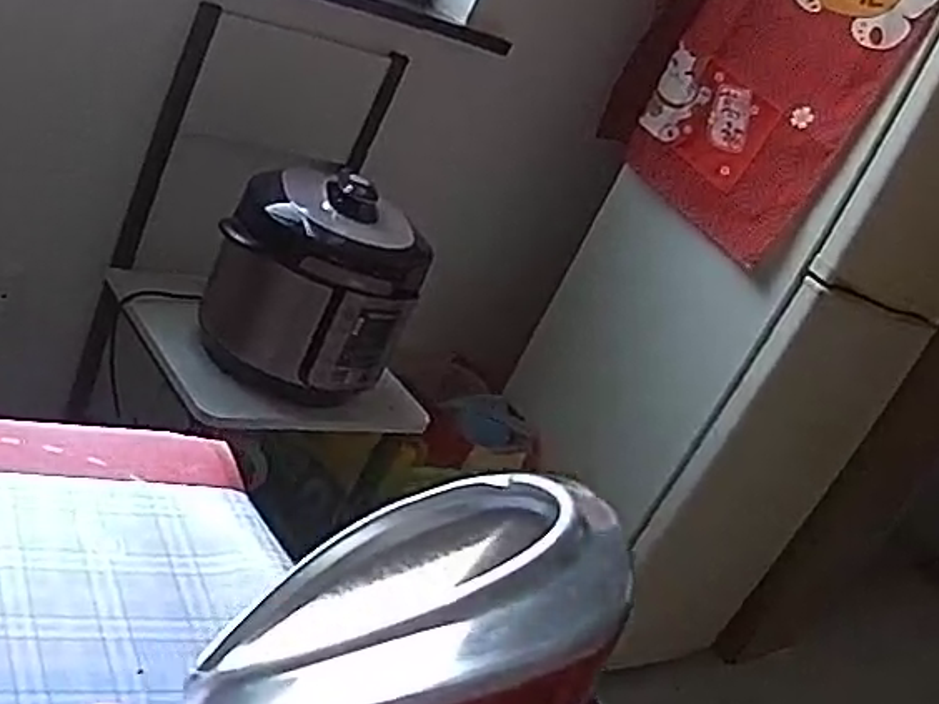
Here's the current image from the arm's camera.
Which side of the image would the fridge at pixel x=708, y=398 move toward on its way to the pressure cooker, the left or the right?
left
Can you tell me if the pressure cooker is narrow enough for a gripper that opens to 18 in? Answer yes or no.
yes
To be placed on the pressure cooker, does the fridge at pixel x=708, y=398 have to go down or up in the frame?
up
